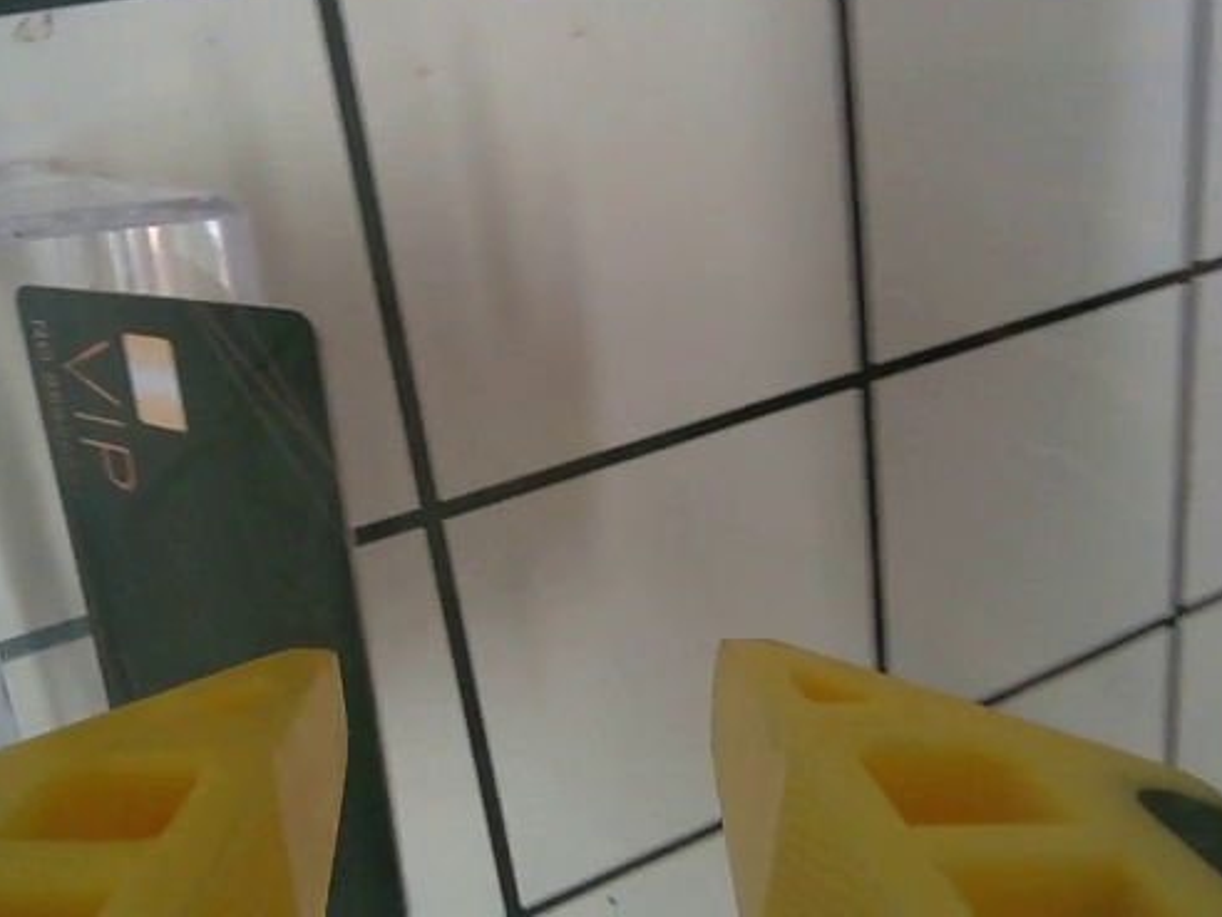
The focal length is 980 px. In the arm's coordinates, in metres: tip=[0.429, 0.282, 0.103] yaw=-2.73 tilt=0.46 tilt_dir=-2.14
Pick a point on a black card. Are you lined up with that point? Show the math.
Black card: pixel (212, 520)
Spot straight below the gripper: (329, 432)
Offset right in the image ~ -0.025 m
Offset up in the image ~ 0.007 m (measured parallel to the ground, though from here the point appears below the landing spot)
Image right, in the arm's axes = (cos(yaw), sin(yaw)) = (cos(-2.73), sin(-2.73)) = (-0.916, -0.400)
Image up, in the arm's axes = (-sin(yaw), cos(yaw)) = (0.400, -0.916)
Move = offset right * image right + offset up * image up = -0.025 * (-0.916, -0.400) + 0.007 * (0.400, -0.916) = (0.026, 0.004) m
New position = tip + move = (0.429, 0.282) + (0.026, 0.004) = (0.455, 0.286) m
Length of the move = sqrt(0.026**2 + 0.004**2) = 0.026 m
Lined up (within 0.02 m)? 0.026 >= 0.02, so no
